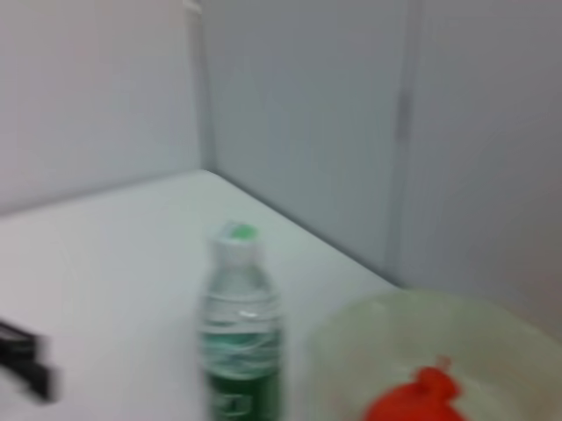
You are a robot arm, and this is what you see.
Out of point (134, 224) and point (375, 195), the one further from the camera is point (134, 224).
The real-world distance between point (44, 63) and point (197, 226) is approximately 28 centimeters.
Relative to the camera, point (507, 137) sits at a depth of 45 centimeters.
A string stretched from point (60, 57) to point (278, 132) would measure 29 centimeters.
In this image, the depth of point (197, 226) is roughly 71 centimeters.
Measured from the camera, point (278, 132) is 71 centimeters away.
